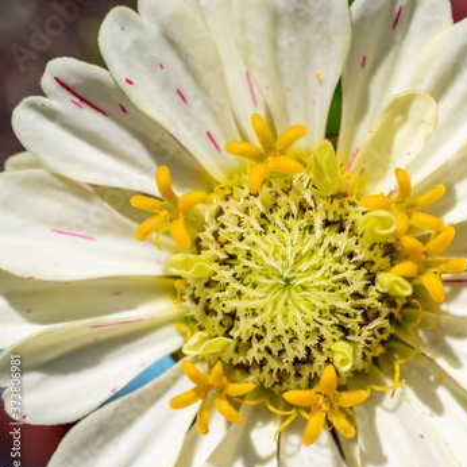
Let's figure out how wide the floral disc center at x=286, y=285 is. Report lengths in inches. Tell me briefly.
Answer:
The floral disc center at x=286, y=285 measures 0.9 inches across.
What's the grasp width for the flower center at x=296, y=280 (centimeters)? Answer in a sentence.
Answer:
The real width of the flower center at x=296, y=280 is roughly 3.3 centimeters.
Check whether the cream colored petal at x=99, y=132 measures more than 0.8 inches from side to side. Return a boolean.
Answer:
False
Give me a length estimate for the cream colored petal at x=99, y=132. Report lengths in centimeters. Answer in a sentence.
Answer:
Measured end to end, the cream colored petal at x=99, y=132 is approximately 2.0 centimeters.
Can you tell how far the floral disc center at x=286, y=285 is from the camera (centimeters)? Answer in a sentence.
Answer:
Looking through the camera, the floral disc center at x=286, y=285 is about 10.5 centimeters away.
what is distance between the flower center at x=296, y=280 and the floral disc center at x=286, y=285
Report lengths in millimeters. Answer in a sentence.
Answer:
The segment joining the flower center at x=296, y=280 and the floral disc center at x=286, y=285 has a length of 1 millimeter.
